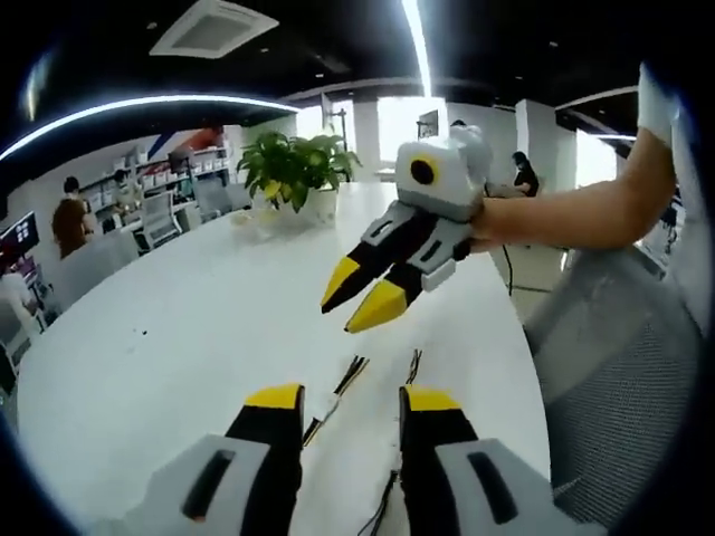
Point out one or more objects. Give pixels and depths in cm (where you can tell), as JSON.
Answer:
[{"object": "cables", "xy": [335, 393]}, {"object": "white worktop", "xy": [168, 324], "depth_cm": 31.8}]

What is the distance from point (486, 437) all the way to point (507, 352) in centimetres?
12.7

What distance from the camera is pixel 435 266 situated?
175 mm

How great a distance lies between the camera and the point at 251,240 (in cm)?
67.3

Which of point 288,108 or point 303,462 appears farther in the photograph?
point 288,108

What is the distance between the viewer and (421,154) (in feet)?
0.547

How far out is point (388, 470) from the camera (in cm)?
14.5

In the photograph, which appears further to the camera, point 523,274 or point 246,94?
point 246,94

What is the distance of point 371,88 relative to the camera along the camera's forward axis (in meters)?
4.242

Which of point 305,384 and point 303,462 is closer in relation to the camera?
point 303,462

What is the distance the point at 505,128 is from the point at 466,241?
5940 mm

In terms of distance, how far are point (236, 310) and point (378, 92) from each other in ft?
19.573

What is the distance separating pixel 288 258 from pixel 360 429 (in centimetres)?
42.3

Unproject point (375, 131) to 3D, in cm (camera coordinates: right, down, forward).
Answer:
(50.5, -344.1, 472.3)

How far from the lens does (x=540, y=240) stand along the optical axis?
0.702 feet

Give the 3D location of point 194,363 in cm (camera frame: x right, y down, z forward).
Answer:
(-21.4, 11.4, 24.9)

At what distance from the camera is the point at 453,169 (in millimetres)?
157

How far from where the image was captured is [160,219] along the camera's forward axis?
196.4 centimetres
